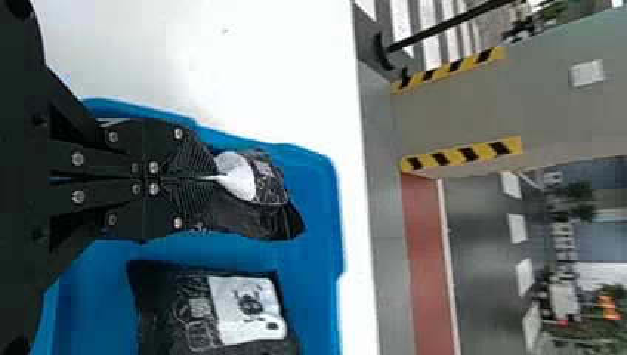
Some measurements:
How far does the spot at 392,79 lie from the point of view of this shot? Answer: Close to 264.1 centimetres.
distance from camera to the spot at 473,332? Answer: About 339.7 centimetres.
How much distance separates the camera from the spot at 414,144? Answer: Depth: 237.5 centimetres.
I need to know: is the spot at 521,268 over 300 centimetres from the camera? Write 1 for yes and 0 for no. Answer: 1
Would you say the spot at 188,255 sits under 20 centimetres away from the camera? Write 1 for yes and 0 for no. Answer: 0
